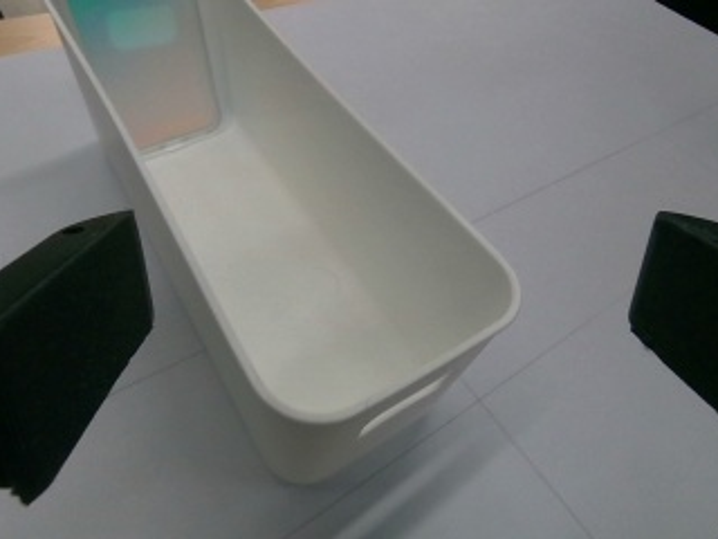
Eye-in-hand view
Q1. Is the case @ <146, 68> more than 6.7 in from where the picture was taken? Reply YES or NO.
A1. YES

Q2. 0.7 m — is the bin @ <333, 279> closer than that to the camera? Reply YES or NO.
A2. YES

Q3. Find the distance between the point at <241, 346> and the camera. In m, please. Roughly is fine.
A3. Around 0.14 m

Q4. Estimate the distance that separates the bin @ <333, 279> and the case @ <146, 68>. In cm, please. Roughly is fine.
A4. Around 18 cm

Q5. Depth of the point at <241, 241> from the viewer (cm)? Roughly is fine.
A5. Around 28 cm

